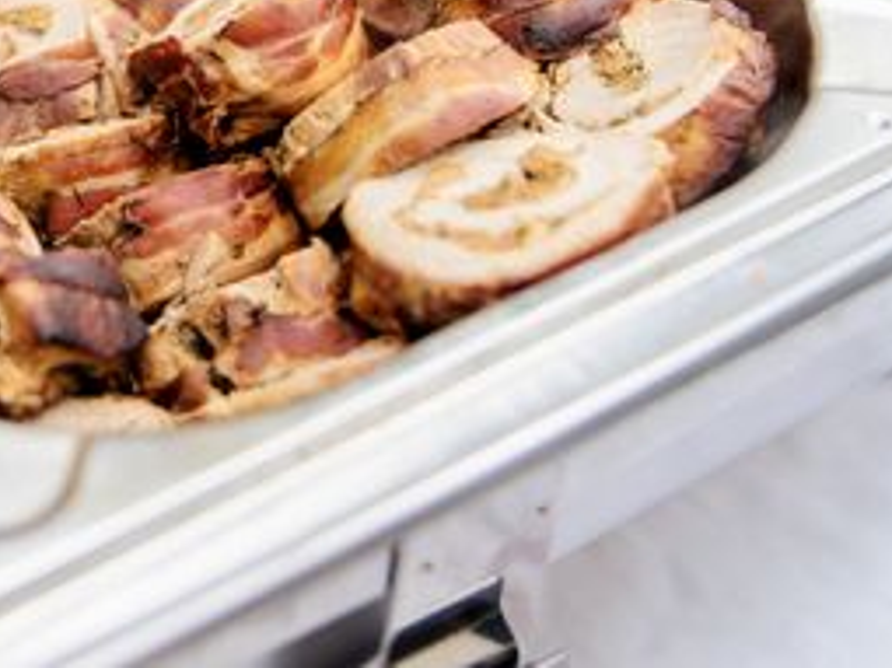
Q1. I'd like the distance from the camera to the sliced rolled meat located at (494,218). A rough figure will do.
A1. roughly 58 cm

Q2. What's the end-to-end length of the sliced rolled meat located at (494,218)? A rough figure will do.
A2. roughly 7 cm

